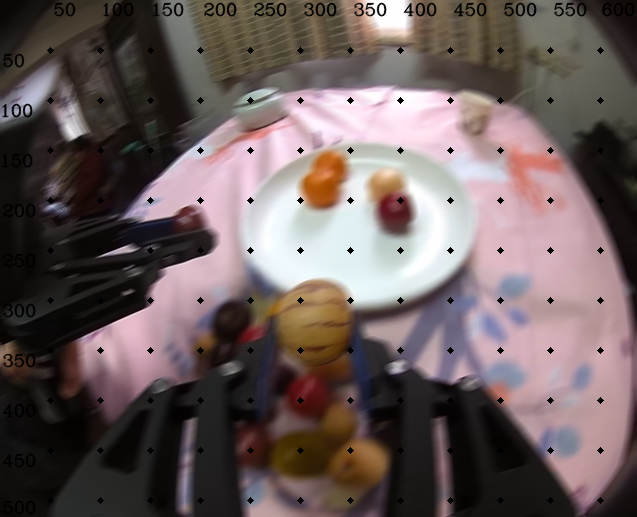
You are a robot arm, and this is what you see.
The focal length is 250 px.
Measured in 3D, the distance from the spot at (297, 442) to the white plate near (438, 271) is 17.0 cm.
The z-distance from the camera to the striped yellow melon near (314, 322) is 9.8 cm.
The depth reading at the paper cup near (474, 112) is 30.4 cm.
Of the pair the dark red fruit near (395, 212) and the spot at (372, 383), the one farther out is the dark red fruit near (395, 212).
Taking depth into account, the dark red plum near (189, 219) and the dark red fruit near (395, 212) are 18.2 cm apart.
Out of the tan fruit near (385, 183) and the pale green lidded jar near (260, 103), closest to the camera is the tan fruit.
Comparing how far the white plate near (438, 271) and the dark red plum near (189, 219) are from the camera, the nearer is the dark red plum.
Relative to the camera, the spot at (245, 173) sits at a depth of 40.1 cm.
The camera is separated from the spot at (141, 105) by 113.8 cm.
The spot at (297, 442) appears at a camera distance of 12.6 cm.
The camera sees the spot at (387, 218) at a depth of 23.3 cm.
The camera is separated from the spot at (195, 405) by 6.1 cm.
